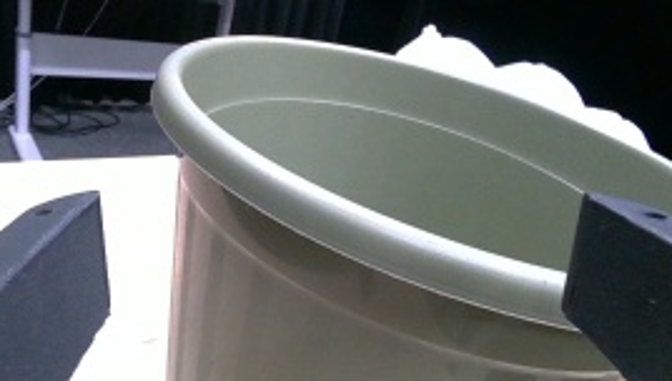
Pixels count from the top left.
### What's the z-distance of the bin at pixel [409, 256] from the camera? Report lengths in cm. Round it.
I'd estimate 12 cm.

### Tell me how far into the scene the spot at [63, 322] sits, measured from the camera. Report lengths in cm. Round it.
Close to 8 cm.

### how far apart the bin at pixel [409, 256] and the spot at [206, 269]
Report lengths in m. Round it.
They're about 0.08 m apart.

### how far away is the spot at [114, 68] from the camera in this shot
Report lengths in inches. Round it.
Roughly 81 in.

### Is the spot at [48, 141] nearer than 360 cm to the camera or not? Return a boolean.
True

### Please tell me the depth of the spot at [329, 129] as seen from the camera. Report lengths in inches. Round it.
It's about 12 in away.

